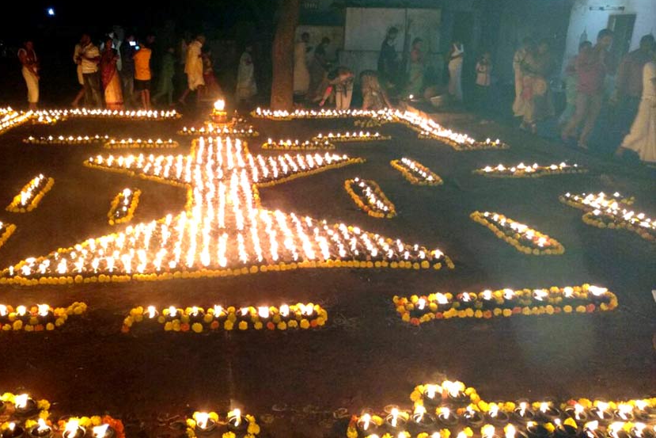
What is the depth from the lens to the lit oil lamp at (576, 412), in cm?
403.9
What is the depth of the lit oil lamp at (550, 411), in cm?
405.1
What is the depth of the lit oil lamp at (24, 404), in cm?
400.4
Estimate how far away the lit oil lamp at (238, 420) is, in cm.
390.4
